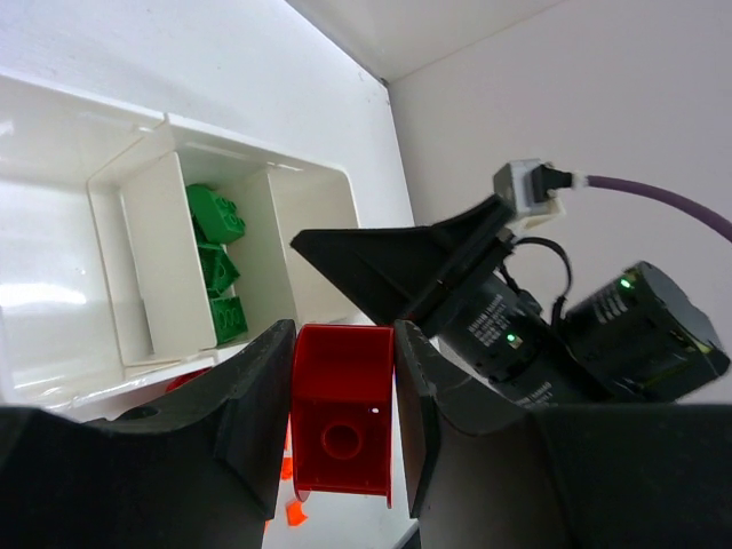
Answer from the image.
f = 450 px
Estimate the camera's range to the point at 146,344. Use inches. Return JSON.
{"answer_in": 11.9}

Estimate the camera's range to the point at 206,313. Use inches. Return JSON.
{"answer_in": 10.8}

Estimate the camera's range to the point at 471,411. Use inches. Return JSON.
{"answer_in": 3.0}

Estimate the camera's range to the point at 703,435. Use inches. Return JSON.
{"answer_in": 1.3}

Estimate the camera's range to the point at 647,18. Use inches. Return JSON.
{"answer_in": 26.1}

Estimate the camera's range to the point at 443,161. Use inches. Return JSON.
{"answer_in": 32.5}

